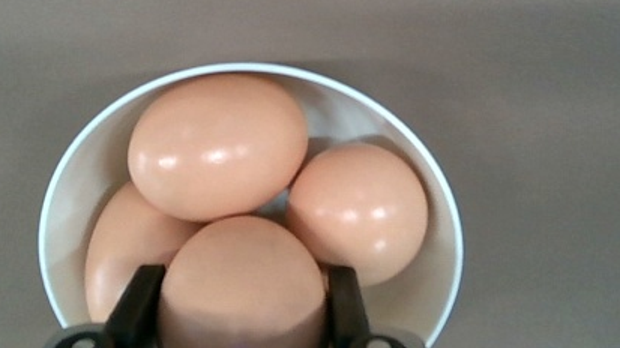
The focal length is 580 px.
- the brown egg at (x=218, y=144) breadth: 5 cm
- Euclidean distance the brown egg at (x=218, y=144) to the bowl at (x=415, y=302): 8 cm
